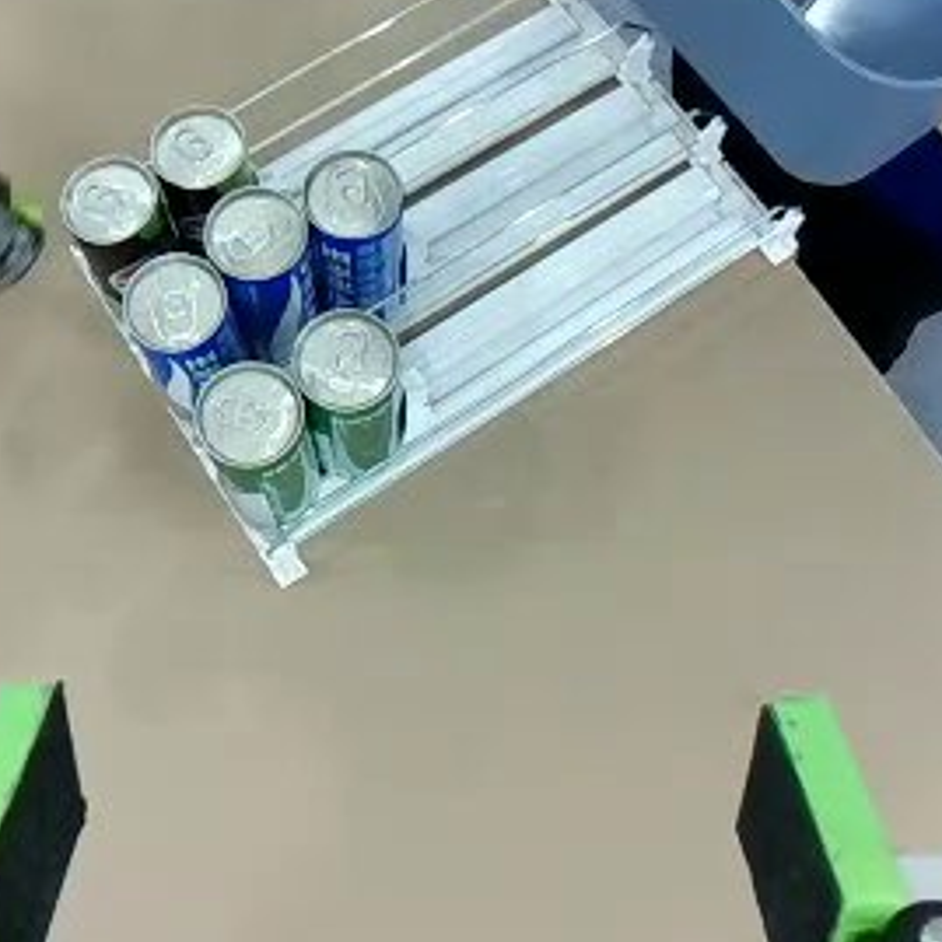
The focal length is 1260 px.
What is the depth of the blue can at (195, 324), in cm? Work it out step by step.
Real size ≈ 4.4 cm
Endpoints: (144, 350), (226, 309)
Apparent size = √((226 - 144)² + (350 - 309)²) = 92 px
Depth = focal length × real size / apparent size = 1260 × 4.4 / 92 = 60.3 cm
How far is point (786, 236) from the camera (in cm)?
76.0
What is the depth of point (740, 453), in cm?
72.1
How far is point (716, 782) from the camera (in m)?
0.659
